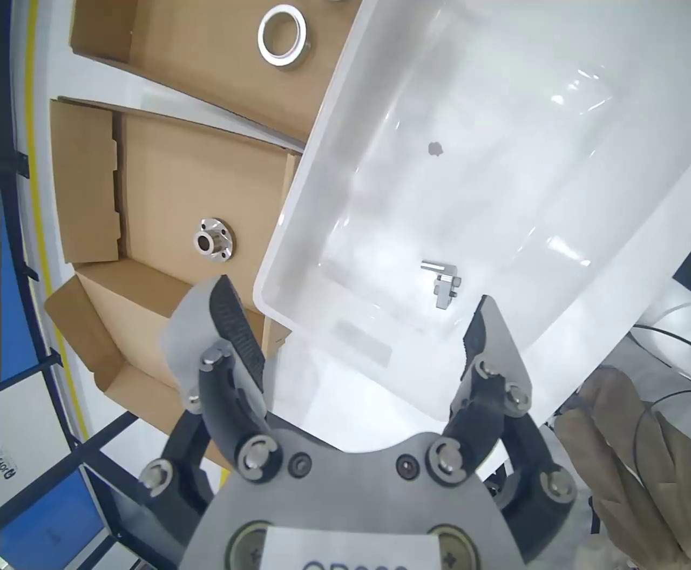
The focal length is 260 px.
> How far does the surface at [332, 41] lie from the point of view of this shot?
Close to 0.205 m.
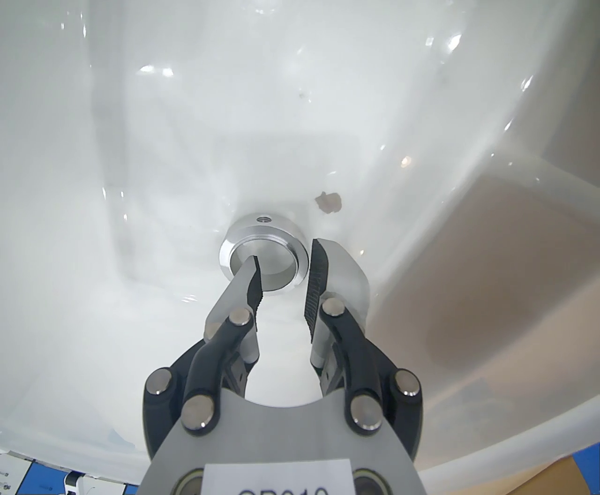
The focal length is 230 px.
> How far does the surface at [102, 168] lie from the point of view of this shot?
Close to 0.128 m.
